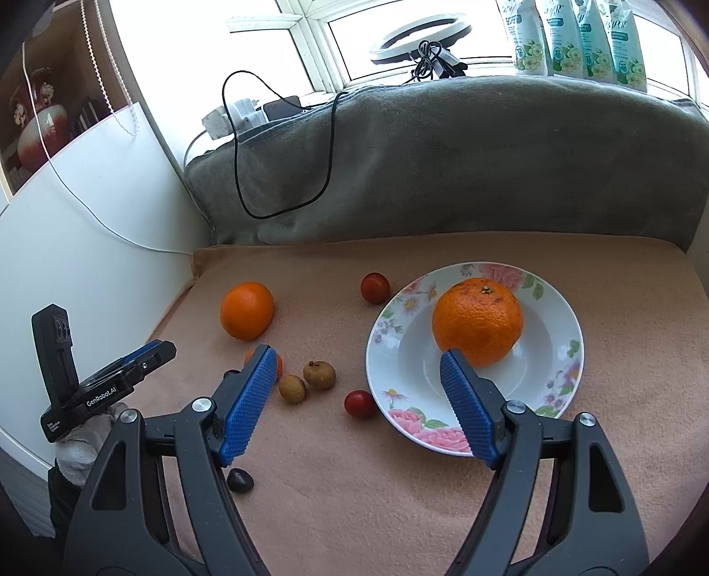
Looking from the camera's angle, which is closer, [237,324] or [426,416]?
[426,416]

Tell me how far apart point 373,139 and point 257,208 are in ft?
0.71

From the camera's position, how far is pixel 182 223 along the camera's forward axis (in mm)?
449

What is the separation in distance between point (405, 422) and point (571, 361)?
0.437 feet

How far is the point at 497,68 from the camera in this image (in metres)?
0.57

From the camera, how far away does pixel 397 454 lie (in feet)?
0.57

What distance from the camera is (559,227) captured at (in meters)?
0.25

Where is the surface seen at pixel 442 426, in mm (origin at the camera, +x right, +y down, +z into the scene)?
(61, 103, 165)

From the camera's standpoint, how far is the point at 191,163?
0.40 metres

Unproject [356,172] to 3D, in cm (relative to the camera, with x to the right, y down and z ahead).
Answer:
(0.0, -12.0, 28.8)

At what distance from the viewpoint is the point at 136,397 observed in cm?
29.7

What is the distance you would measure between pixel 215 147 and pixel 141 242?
8.60 inches

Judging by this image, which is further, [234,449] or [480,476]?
[480,476]

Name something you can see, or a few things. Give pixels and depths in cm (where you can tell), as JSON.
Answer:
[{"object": "floral plate", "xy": [560, 319], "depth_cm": 17.7}, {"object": "ring light", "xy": [421, 40]}, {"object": "black cable", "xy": [331, 146]}, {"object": "grey blanket", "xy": [443, 168], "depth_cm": 24.7}]

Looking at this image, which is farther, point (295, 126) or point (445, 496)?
point (295, 126)

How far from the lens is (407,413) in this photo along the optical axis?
0.18 m

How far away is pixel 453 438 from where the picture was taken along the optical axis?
0.15 m

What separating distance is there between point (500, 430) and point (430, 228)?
0.27m
